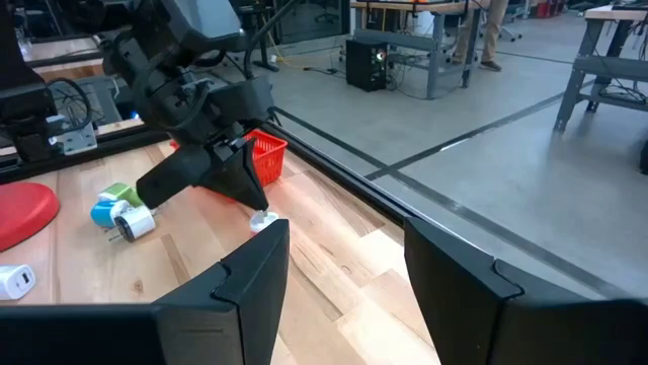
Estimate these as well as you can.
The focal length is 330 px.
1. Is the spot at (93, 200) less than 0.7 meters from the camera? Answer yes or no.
yes
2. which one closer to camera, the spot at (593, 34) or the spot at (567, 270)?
spot at (567, 270)
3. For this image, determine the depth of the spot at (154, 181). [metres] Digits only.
0.263
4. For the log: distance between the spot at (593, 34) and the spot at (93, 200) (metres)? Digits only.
2.856
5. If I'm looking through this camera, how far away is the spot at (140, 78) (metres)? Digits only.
0.286
